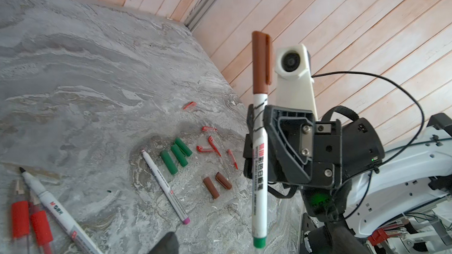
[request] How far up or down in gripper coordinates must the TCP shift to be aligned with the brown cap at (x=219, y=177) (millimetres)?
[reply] 196 millimetres down
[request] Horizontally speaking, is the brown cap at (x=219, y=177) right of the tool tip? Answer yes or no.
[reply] no
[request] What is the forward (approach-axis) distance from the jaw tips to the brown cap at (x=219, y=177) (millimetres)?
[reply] about 263 millimetres
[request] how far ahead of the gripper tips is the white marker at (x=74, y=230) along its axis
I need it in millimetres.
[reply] about 76 millimetres
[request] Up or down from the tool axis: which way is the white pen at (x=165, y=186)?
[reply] down
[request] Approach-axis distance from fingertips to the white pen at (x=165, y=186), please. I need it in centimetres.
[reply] about 17.5 centimetres
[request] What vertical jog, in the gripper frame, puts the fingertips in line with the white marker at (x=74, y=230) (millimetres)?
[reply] 98 millimetres down
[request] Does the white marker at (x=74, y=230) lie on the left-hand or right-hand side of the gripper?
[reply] left
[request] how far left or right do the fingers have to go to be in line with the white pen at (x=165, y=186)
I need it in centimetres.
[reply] 13.9 centimetres left
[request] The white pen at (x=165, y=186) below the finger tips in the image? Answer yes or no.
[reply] no
